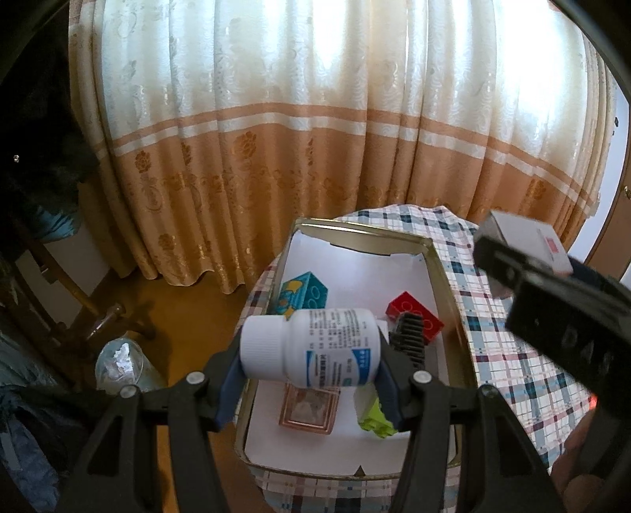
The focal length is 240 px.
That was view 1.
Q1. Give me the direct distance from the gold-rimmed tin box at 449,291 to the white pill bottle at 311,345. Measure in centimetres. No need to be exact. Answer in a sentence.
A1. The distance is about 22 centimetres.

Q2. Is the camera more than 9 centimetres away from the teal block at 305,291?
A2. Yes.

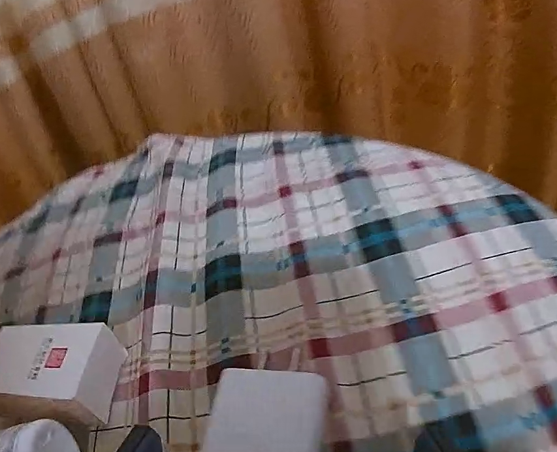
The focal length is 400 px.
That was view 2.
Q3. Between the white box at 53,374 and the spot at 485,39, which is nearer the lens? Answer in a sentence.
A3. That's the white box at 53,374.

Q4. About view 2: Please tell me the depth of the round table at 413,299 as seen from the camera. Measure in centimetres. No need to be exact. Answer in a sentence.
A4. It's about 17 centimetres away.

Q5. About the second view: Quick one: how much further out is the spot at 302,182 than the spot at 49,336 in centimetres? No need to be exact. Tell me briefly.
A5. Something like 8 centimetres.

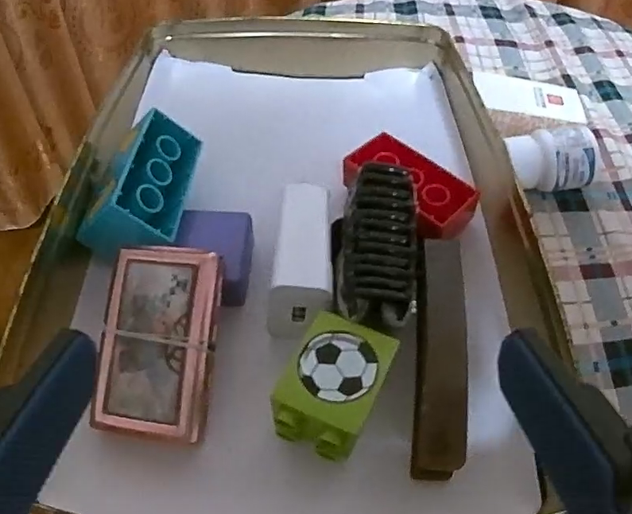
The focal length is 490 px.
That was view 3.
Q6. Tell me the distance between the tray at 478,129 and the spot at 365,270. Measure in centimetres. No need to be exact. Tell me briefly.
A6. Somewhere around 12 centimetres.

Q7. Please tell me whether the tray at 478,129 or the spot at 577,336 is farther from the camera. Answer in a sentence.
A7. The tray at 478,129 is farther.

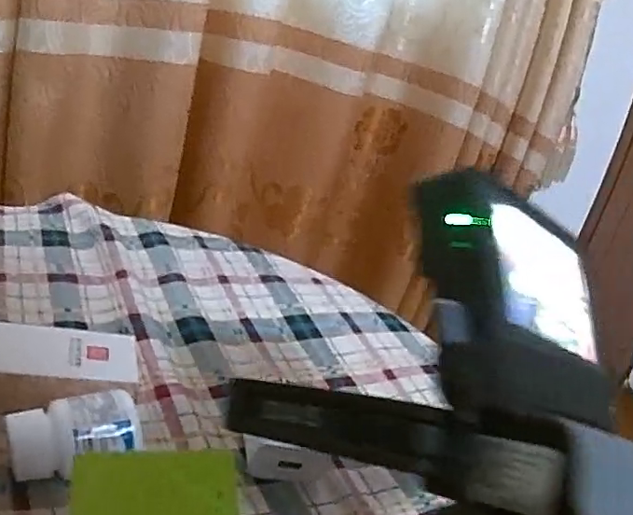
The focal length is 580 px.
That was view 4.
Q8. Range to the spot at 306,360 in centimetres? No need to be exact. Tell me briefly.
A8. Somewhere near 37 centimetres.

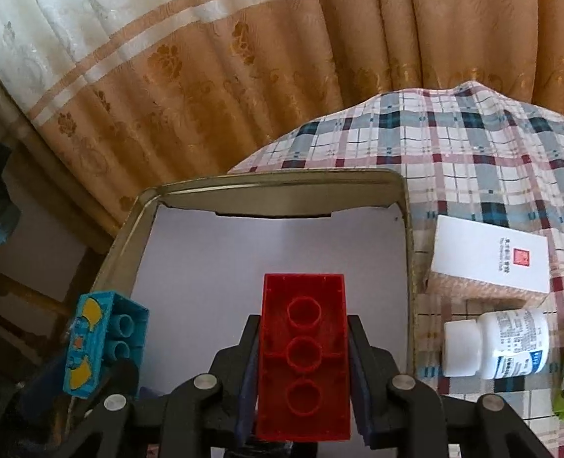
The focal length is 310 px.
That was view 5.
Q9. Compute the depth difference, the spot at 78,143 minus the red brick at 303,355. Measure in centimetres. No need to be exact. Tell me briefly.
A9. by 60 centimetres

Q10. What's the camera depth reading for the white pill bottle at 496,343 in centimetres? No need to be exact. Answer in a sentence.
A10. That's 11 centimetres.

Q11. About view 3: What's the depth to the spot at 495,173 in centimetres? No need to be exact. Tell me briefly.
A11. 22 centimetres.

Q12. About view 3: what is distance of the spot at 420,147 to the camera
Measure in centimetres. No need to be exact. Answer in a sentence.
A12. The spot at 420,147 sits about 27 centimetres away.

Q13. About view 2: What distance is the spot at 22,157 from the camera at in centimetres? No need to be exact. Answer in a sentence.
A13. It's 50 centimetres away.

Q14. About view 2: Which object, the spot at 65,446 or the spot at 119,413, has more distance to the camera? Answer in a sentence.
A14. The spot at 119,413 is deeper.

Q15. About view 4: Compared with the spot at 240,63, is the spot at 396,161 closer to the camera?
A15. No.

